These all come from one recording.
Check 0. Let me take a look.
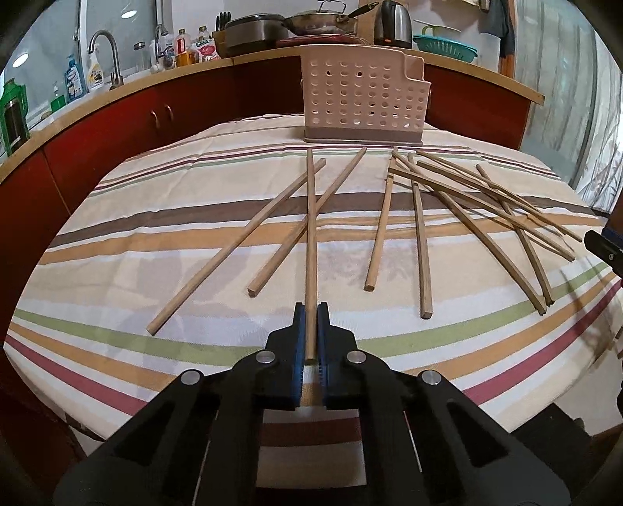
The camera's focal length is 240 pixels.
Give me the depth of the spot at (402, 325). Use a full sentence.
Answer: The spot at (402, 325) lies at roughly 12.4 centimeters from the camera.
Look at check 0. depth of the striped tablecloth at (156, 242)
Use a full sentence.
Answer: The camera's distance to the striped tablecloth at (156, 242) comes out to 18.1 centimeters.
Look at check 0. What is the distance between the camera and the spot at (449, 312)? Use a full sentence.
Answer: The z-distance from the camera to the spot at (449, 312) is 12.7 centimeters.
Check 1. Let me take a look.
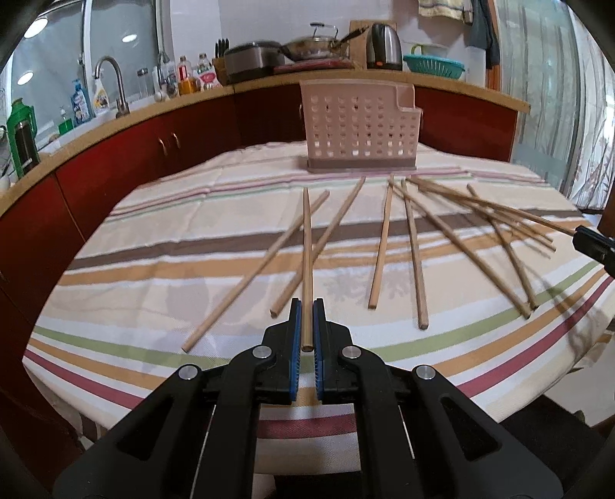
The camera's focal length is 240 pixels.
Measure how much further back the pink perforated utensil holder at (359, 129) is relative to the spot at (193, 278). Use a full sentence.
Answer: The depth of the pink perforated utensil holder at (359, 129) exceeds that of the spot at (193, 278) by 10.8 centimeters.
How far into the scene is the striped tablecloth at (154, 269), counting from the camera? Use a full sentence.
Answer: In this image, the depth of the striped tablecloth at (154, 269) is roughly 21.5 centimeters.
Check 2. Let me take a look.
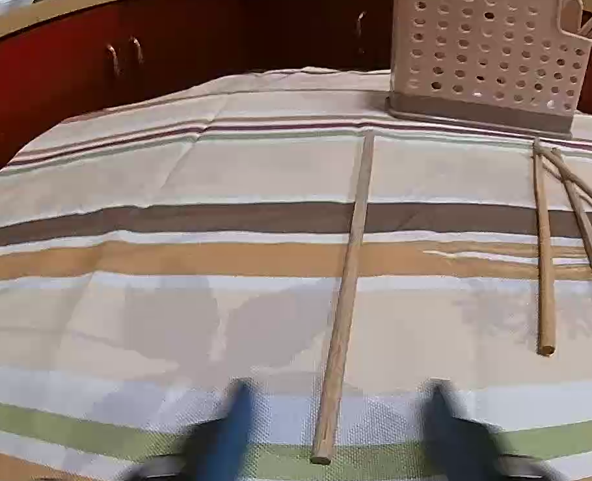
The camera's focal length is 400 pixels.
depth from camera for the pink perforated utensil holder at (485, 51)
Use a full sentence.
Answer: The pink perforated utensil holder at (485, 51) appears at a camera distance of 28.3 centimeters.
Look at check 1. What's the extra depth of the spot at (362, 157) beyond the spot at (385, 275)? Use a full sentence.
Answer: Taking the spot at (385, 275) as the reference, the spot at (362, 157) is farther away by 15.2 centimeters.
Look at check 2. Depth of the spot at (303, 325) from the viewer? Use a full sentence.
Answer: The distance between the lens and the spot at (303, 325) is 15.1 centimeters.
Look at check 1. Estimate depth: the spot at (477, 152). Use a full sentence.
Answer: In camera coordinates, the spot at (477, 152) has a depth of 58.5 centimeters.
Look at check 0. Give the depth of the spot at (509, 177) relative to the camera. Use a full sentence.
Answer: The camera's distance to the spot at (509, 177) comes out to 26.5 centimeters.
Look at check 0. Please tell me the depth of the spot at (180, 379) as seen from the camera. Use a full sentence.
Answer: The z-distance from the camera to the spot at (180, 379) is 5.9 centimeters.
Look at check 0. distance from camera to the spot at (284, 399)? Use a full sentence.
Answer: The z-distance from the camera to the spot at (284, 399) is 6.1 centimeters.
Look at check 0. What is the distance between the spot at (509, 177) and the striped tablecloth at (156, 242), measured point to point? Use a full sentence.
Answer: The distance from the spot at (509, 177) to the striped tablecloth at (156, 242) is 46.3 centimeters.
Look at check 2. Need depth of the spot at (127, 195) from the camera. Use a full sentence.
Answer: The camera is separated from the spot at (127, 195) by 24.9 centimeters.
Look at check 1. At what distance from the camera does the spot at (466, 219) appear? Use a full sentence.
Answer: From the lens, the spot at (466, 219) is about 24.2 centimeters away.
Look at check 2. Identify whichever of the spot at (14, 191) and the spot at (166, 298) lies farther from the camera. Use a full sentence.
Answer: Between the spot at (14, 191) and the spot at (166, 298), the greater distance from the camera belongs to the spot at (14, 191).
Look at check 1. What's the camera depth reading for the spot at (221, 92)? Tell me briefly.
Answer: The spot at (221, 92) is at a depth of 76.6 centimeters.
